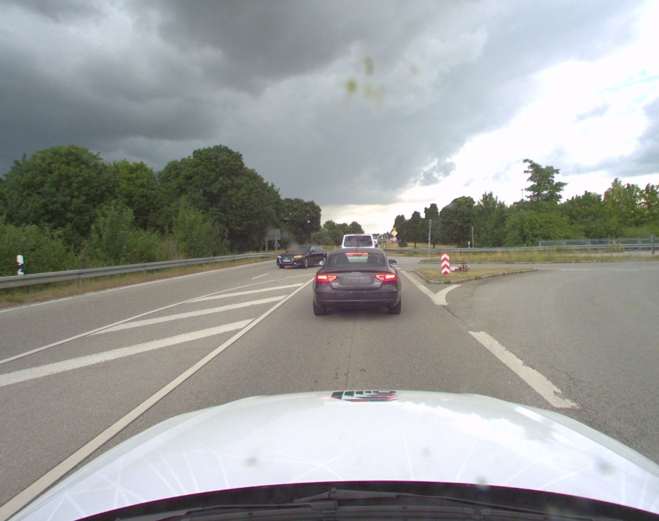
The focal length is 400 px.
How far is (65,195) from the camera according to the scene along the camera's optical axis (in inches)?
1269

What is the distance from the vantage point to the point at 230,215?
40.5m

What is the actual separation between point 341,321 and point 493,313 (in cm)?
316

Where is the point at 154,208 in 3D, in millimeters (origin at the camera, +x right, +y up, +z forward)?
(-19756, 5940, 46556)

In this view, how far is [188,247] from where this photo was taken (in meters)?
27.3

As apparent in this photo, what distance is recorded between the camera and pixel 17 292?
1396 cm

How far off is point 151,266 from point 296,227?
181 feet

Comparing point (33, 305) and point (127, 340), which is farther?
point (33, 305)

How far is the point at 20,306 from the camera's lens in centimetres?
1099

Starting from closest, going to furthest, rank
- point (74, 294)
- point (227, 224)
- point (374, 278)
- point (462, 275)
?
1. point (374, 278)
2. point (74, 294)
3. point (462, 275)
4. point (227, 224)

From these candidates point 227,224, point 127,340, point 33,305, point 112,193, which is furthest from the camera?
point 227,224

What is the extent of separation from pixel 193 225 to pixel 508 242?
31.1 m

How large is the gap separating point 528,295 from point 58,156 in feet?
124

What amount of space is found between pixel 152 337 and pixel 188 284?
9.25 metres

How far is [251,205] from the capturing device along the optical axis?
39469 mm

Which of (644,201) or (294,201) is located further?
(294,201)

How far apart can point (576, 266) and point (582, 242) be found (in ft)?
56.0

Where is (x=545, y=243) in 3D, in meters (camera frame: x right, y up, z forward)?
(21.06, 1.65, 36.91)

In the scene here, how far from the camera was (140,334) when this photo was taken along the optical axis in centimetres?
718

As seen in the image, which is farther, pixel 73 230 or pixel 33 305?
pixel 73 230

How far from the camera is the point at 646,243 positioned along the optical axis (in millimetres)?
32407

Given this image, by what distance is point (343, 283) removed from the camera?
7538 mm

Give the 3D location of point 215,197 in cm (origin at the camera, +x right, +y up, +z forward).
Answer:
(-1276, 716, 4590)
